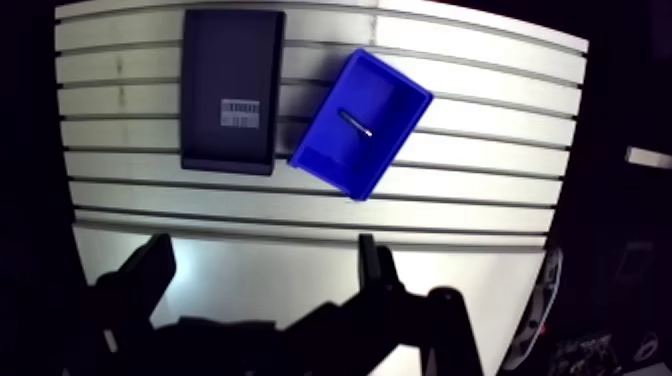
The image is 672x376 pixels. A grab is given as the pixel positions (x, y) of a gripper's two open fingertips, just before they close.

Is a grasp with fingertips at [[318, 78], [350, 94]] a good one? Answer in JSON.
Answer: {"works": true}

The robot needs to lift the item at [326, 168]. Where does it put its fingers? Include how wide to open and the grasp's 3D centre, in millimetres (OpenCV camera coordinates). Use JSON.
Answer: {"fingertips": [[369, 140], [401, 160]], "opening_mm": 48, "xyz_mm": [66, -58, 464]}

